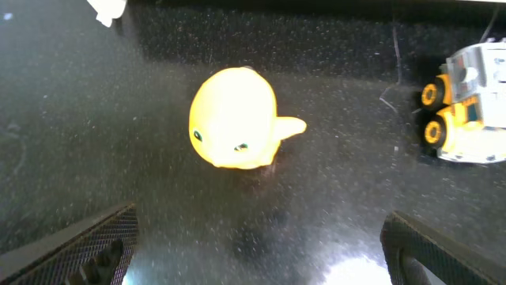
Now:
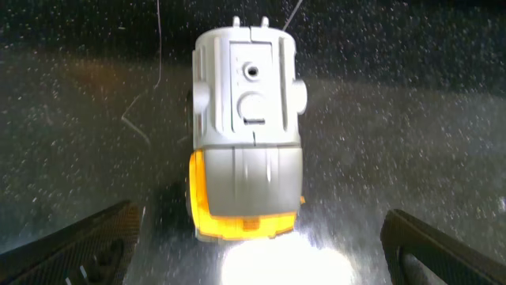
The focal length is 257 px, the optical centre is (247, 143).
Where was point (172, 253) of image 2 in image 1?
[414, 173]
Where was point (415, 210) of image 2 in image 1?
out of view
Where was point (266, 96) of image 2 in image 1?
out of view
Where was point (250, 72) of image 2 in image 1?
[500, 61]
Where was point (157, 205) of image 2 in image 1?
[403, 145]
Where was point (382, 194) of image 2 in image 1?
out of view
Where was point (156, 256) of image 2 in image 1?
[404, 173]
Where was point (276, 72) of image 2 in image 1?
out of view
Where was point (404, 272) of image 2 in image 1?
on the gripper
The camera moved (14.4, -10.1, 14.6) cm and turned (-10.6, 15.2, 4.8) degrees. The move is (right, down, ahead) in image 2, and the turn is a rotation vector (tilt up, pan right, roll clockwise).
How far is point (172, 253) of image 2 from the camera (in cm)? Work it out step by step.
Same point in image 1: (414, 173)
Lens distortion: small
Without the rotation = (414, 173) rotated by (10.6, -15.2, -4.8) degrees = (329, 115)
Shift in x = 329 - 172 = 157 px
Pixels from centre = 329 - 247 = 82 px
Depth = (focal length · move right - pixels from centre · move ahead) / shift = (257 · 14.4 - 82 · 14.6) / 157 = (3700.8 - 1197.2) / 157 = 2503.6 / 157 = 15.9 cm
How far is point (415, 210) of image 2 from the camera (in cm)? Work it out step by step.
Same point in image 1: out of view, so can't triangulate
Depth by eye ≈ 18.3 cm
